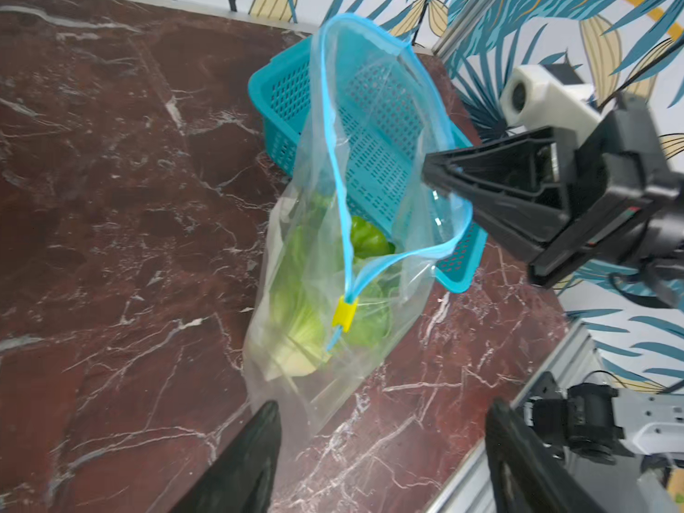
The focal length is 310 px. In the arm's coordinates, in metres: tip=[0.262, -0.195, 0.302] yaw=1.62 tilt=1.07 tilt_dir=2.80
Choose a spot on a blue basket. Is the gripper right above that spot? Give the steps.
Blue basket: pixel (278, 82)
Going straight down, the gripper lands at: (221, 408)
Error right in the image: about -0.023 m (as if seen from straight overhead; perspective puts the point's pixel right of the landing spot)
Error up in the image: about 0.332 m
Image right, in the arm's axes = (cos(yaw), sin(yaw)) = (cos(1.62), sin(1.62)) = (-0.049, 0.999)
Image up, in the arm's axes = (-sin(yaw), cos(yaw)) = (-0.999, -0.049)
Move = error right * image right + error up * image up = -0.023 * (-0.049, 0.999) + 0.332 * (-0.999, -0.049) = (-0.331, -0.039) m
New position = tip + move = (0.262, -0.195) + (-0.331, -0.039) = (-0.069, -0.234) m
Distance to move = sqrt((-0.331)^2 + (-0.039)^2) = 0.333 m
Lined up (within 0.02 m)? 0.333 >= 0.02, so no
